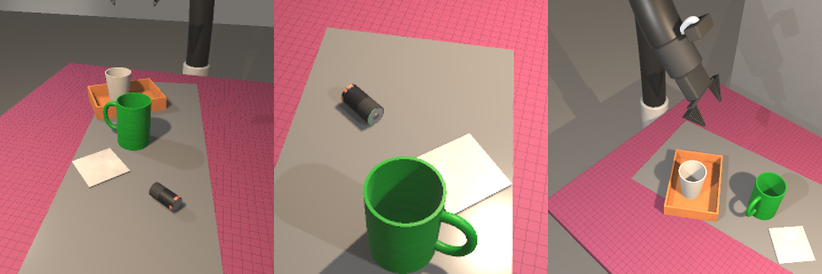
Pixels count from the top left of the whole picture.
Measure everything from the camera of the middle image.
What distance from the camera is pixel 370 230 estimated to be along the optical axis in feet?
1.258

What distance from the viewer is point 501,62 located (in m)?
0.623

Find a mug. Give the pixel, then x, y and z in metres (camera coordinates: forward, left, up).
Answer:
[408, 202], at (0.443, 0.003, -0.067)

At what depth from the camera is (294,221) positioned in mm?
453

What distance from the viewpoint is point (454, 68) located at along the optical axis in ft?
2.003

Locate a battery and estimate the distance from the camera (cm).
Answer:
(363, 104), 52.9 cm

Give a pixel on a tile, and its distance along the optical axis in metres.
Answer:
(466, 173), 0.497 metres
